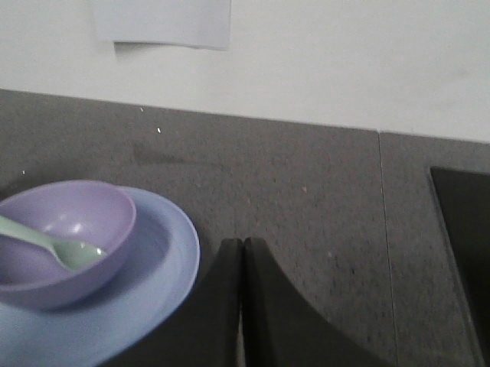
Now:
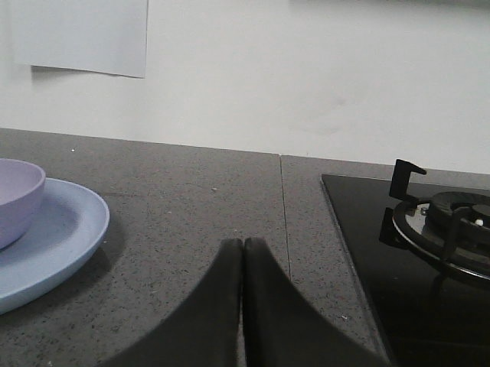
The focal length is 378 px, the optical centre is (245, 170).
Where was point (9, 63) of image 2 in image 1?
[94, 36]
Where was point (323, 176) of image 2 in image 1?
[432, 170]
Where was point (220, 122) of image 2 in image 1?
[309, 95]
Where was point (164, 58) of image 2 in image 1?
[249, 26]
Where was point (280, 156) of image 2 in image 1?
[379, 134]
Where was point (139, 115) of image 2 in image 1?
[223, 89]
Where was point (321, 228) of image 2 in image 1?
[430, 255]
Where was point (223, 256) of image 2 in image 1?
on the gripper
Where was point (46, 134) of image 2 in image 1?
[134, 109]
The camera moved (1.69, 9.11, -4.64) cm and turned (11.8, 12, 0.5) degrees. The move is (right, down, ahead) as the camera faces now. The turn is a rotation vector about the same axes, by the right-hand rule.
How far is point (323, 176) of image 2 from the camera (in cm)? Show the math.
Same point in image 1: (432, 170)
Lens distortion: small
Without the rotation = (432, 170) rotated by (-11.8, -12, -0.5) degrees = (344, 245)
Disparity in y = 245 − 176 = 69 px
Pixels from centre = 245 − 170 = 75 px
Depth = (focal length × move down − pixels from centre × move ahead) ÷ disparity = (378 × 9.11 − 75 × (-4.64)) ÷ 69 = (3443.58 − (-348)) ÷ 69 = 3791.58 ÷ 69 = 55.0 cm
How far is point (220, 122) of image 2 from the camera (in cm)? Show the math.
Same point in image 1: (309, 95)
Lens distortion: small
Without the rotation = (309, 95) rotated by (-11.8, -12, -0.5) degrees = (228, 174)
Disparity in y = 174 − 122 = 52 px
Pixels from centre = 174 − 170 = 4 px
Depth = (focal length × move down − pixels from centre × move ahead) ÷ disparity = (378 × 9.11 − 4 × (-4.64)) ÷ 52 = (3443.58 − (-18.56)) ÷ 52 = 3462.14 ÷ 52 = 66.6 cm
